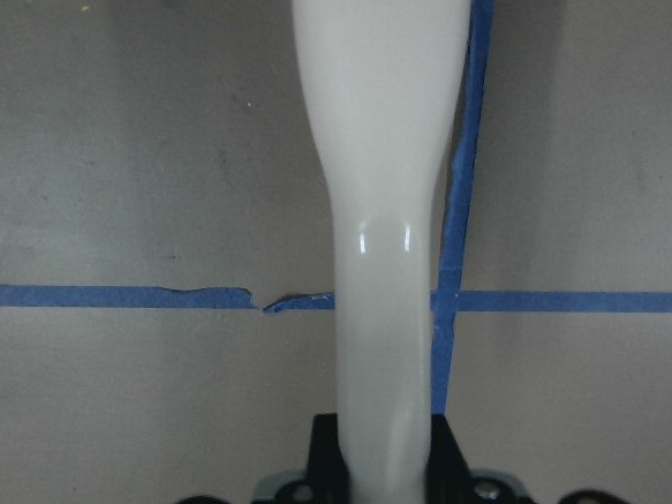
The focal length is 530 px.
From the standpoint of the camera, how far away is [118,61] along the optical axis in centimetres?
19.1

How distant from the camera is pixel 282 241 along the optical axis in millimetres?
218

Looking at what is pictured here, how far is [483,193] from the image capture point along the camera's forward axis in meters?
0.209

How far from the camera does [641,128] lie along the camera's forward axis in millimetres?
200

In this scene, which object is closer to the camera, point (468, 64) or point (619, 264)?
point (468, 64)

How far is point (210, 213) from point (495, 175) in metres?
0.113

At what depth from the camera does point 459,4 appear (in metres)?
0.117

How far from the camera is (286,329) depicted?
0.766ft

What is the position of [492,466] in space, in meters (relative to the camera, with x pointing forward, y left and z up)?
(0.265, -0.078, -0.107)

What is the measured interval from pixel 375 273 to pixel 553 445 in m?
0.195

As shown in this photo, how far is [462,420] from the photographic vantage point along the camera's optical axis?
9.99 inches

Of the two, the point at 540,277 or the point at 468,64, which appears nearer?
the point at 468,64

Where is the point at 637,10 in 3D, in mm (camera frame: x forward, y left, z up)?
(184, -106, 84)

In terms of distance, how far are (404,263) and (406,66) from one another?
0.043m

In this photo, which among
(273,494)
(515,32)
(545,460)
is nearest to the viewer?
(273,494)

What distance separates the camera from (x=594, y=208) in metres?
0.212

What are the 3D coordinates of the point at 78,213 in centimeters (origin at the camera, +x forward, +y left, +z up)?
(21.3, 10.2, 1.5)

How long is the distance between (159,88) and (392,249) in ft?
0.403

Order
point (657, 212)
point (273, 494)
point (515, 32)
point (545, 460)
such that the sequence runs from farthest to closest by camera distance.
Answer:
point (545, 460) > point (657, 212) > point (515, 32) > point (273, 494)

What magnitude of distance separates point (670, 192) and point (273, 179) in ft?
0.517

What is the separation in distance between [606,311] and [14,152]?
250 millimetres

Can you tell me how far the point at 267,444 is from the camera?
0.259m

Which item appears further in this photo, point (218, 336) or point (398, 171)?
point (218, 336)
